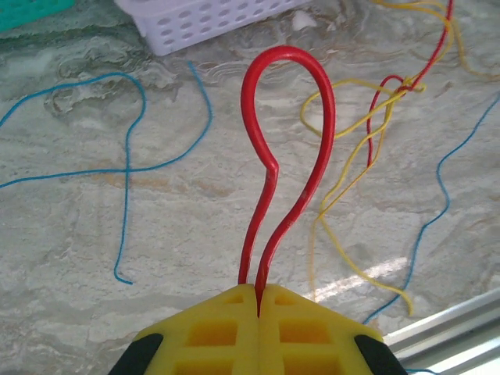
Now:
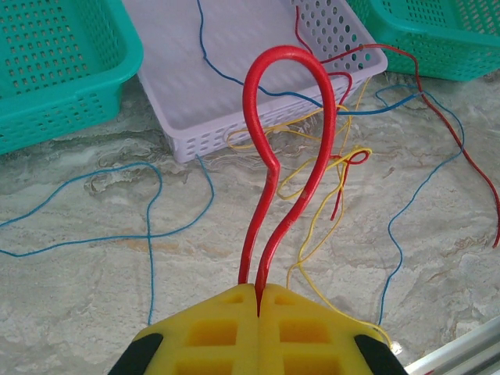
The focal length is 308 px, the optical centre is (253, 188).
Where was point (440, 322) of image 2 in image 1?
[472, 274]
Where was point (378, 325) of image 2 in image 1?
[401, 276]
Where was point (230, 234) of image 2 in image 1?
[232, 168]
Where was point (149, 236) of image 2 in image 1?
[132, 169]
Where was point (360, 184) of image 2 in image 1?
[403, 106]
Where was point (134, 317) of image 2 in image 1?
[121, 263]
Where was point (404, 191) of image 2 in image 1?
[459, 116]
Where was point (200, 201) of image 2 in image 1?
[194, 125]
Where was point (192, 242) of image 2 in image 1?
[185, 178]
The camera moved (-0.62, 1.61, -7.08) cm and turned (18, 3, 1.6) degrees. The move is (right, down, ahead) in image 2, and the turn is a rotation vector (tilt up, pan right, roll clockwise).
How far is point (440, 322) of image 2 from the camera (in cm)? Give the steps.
Match in image 1: (472, 274)
Lens distortion: small
Without the rotation = (472, 274) rotated by (-18, -3, -1.6) degrees = (482, 379)
Parallax in y = 379 − 322 = 57 px
Pixels from centre = 379 − 188 = 191 px
Depth = (focal length × move down − pixels from centre × move ahead) ÷ parallax = (308 × 1.61 − 191 × (-7.08)) ÷ 57 = (495.88 − (-1352.28)) ÷ 57 = 1848.16 ÷ 57 = 32.4 cm
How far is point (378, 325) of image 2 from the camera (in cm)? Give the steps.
Match in image 1: (401, 276)
Lens distortion: small
Without the rotation = (401, 276) rotated by (-18, -3, -1.6) degrees = (406, 386)
Parallax in y = 386 − 325 = 61 px
Pixels from centre = 386 − 188 = 198 px
Depth = (focal length × move down − pixels from centre × move ahead) ÷ parallax = (308 × 1.61 − 198 × (-7.08)) ÷ 61 = (495.88 − (-1401.84)) ÷ 61 = 1897.72 ÷ 61 = 31.1 cm
